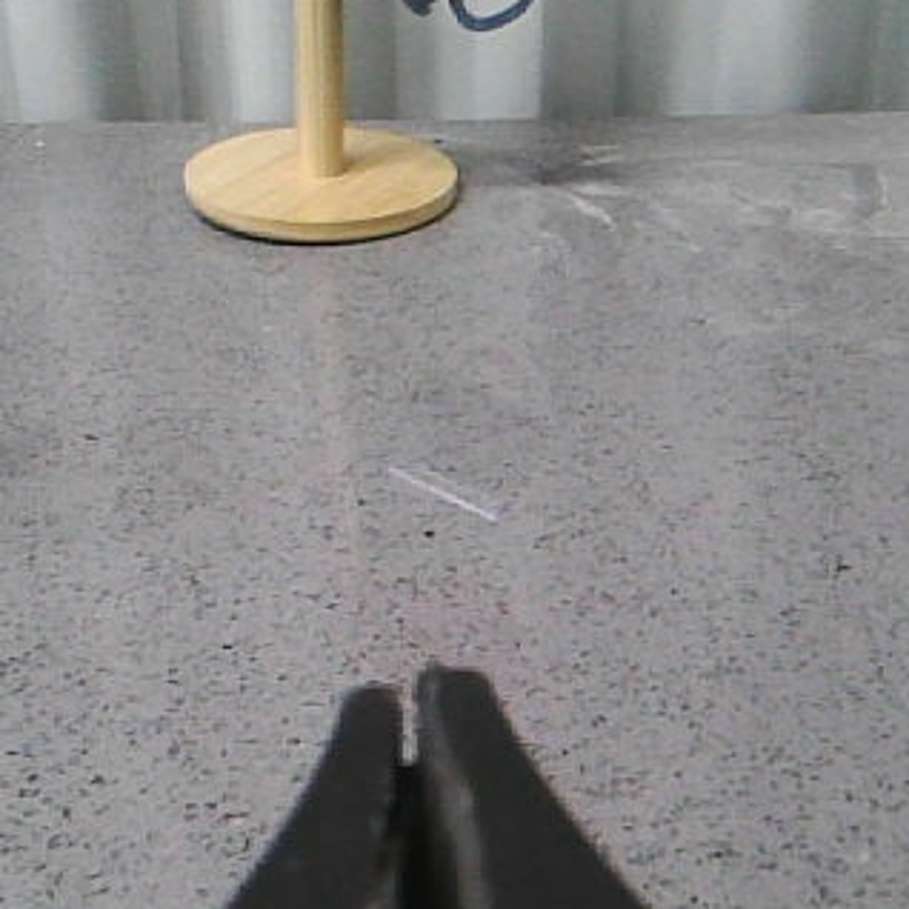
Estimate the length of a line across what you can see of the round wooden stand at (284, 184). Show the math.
Actual span ≈ 12.3 cm
Endpoints: (187, 184), (455, 184)
Span in pixels = 455 − 187 = 268 px
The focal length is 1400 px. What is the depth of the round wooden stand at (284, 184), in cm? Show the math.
Distance = focal length × actual span / span in pixels = 1400 × 12.3 / 268 = 64.3 cm
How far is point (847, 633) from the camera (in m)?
0.362
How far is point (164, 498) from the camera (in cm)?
42.7
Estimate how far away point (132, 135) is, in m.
0.763
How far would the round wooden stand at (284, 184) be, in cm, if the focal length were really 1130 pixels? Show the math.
Distance = focal length × actual span / span in pixels = 1130 × 12.3 / 268 = 51.9 cm
